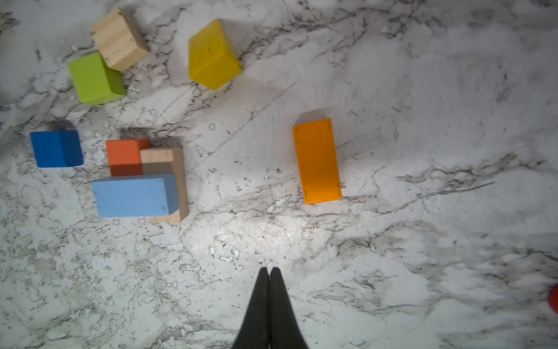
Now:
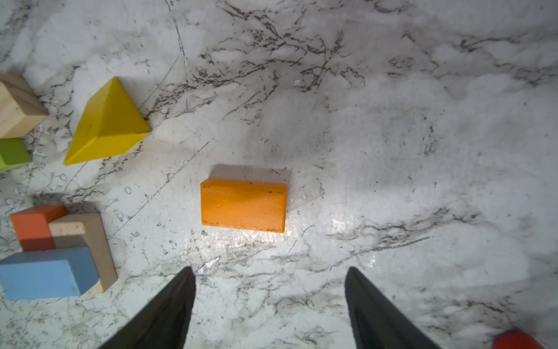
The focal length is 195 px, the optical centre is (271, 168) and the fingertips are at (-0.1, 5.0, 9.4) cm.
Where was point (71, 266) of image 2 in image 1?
[165, 185]
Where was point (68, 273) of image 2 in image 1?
[161, 191]
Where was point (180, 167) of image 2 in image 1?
[265, 106]
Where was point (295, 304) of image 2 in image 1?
[358, 246]
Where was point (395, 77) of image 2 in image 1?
[475, 27]
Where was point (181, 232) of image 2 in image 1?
[257, 170]
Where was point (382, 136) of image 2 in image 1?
[458, 82]
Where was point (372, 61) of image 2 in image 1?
[456, 11]
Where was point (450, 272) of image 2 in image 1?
[512, 219]
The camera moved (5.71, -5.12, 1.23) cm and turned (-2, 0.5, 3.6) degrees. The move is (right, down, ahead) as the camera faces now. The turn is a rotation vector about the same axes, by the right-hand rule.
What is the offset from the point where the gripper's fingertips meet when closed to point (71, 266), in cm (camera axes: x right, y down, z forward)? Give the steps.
Same point in image 1: (165, 185)
Lens distortion: small
Corrected for the turn = (165, 185) rotated by (2, -0.5, -3.6) degrees = (164, 185)
Parallax in x = 164 - 71 = 93 px
Pixels from centre = 164 - 271 = -107 px
Depth = (focal length * move right - pixels from centre * move ahead) / parallax = (195 * 5.71 - (-107) * 1.23) / 93 = (1113.45 - (-131.61)) / 93 = 1245.06 / 93 = 13.4 cm
Right of the camera ≈ -13.7 cm
Down from the camera ≈ 6.3 cm
Offset = (right, down, depth) - fingertips = (-13.7, 6.3, 13.4) - (-0.1, 5.0, 9.4) = (-13.6, 1.3, 4.0) cm
Is that point where the fingertips would close? no
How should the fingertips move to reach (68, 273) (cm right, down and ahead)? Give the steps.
Same point in image 1: (161, 191)
Lens distortion: small
Corrected for the turn = (161, 191) rotated by (2, -0.5, -3.6) degrees = (161, 191)
Parallax in x = 161 - 68 = 93 px
Pixels from centre = 161 - 271 = -110 px
Depth = (focal length * move right - pixels from centre * move ahead) / parallax = (195 * 5.71 - (-110) * 1.23) / 93 = (1113.45 - (-135.3)) / 93 = 1248.75 / 93 = 13.4 cm
Right of the camera ≈ -14.0 cm
Down from the camera ≈ 6.9 cm
Offset = (right, down, depth) - fingertips = (-14.0, 6.9, 13.4) - (-0.1, 5.0, 9.4) = (-13.9, 1.9, 4.0) cm
Is that point where the fingertips would close? no
